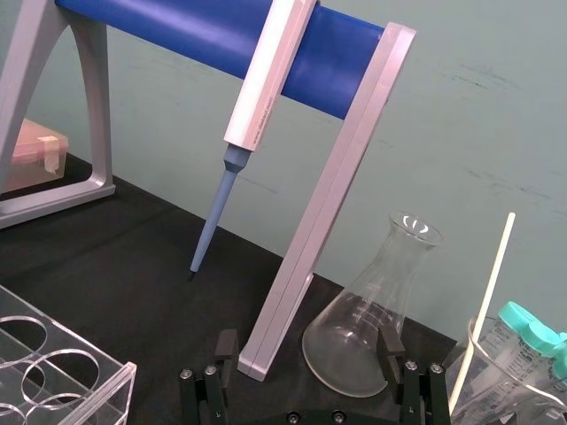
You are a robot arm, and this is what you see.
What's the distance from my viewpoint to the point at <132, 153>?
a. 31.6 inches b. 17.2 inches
a.
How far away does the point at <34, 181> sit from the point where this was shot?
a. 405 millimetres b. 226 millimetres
a.
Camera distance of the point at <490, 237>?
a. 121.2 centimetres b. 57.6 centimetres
b.
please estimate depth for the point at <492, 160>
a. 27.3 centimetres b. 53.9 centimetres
b.
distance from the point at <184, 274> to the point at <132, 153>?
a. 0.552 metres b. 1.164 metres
a.
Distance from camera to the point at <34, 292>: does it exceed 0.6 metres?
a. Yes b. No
b.
